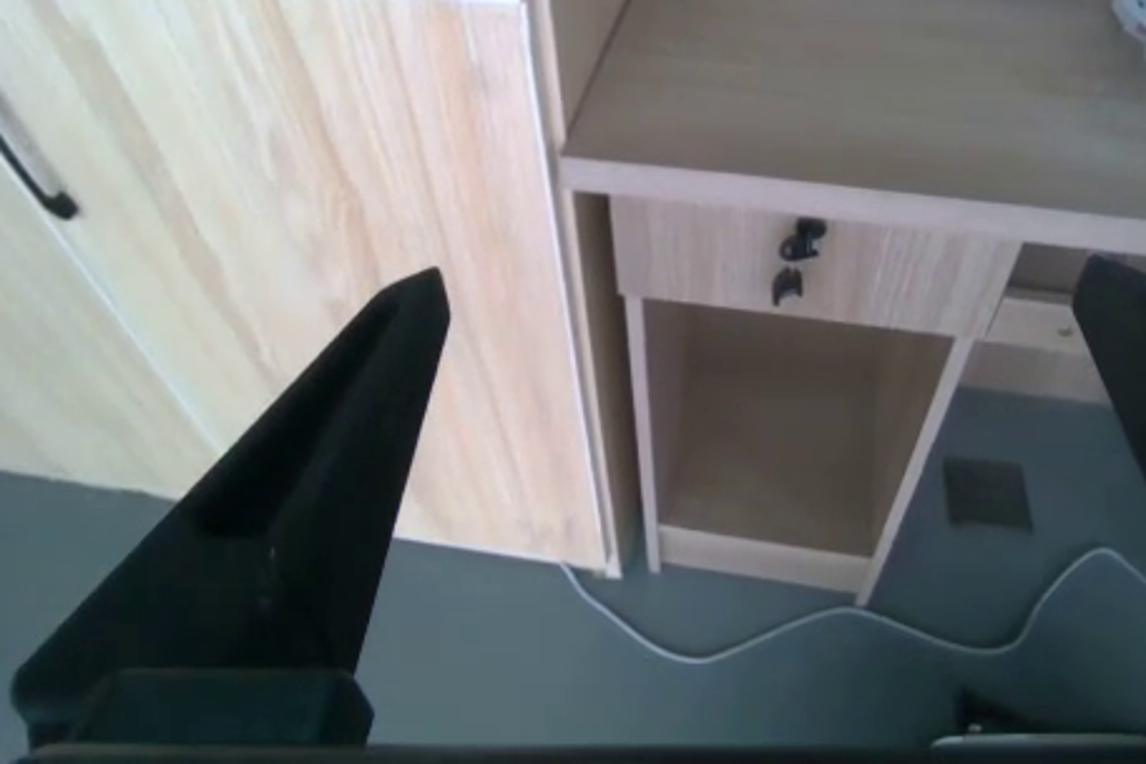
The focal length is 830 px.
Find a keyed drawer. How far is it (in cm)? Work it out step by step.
Location: (895, 277)
Opposite edges: (616, 246), (1001, 289)
Size in the image = √((1001 - 616)² + (289 - 246)²) = 387 px
Actual size ≈ 28.4 cm
Depth = focal length × actual size / size in the image = 830 × 28.4 / 387 = 60.9 cm
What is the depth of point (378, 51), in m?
0.510
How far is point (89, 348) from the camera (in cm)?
80.6
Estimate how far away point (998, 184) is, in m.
0.540
